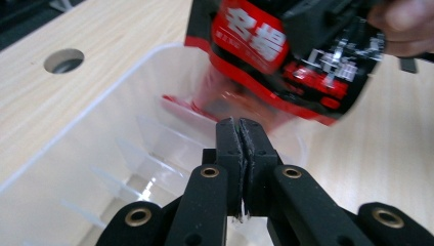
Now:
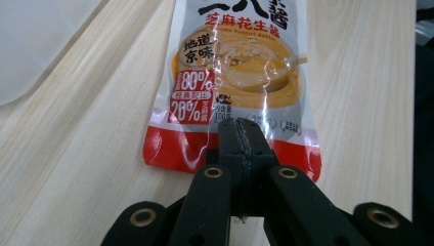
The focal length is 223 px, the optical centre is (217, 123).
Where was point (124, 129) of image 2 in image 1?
out of view
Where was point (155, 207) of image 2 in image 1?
on the gripper
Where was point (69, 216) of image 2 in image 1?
out of view
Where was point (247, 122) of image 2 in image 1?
on the gripper
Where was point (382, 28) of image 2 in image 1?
out of view
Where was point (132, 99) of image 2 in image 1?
out of view
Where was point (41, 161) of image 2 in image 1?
out of view
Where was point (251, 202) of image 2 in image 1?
on the gripper
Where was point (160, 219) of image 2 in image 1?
on the gripper
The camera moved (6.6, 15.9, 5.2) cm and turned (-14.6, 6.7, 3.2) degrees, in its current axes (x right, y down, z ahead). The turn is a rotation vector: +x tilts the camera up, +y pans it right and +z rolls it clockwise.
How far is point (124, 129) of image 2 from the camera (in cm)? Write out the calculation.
Match in image 1: out of view, so can't triangulate
Depth by eye ≈ 12.0 cm
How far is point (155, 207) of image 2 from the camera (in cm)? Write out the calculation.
Match in image 1: it moves with the camera, so can't triangulate
Depth by eye ≈ 5.9 cm
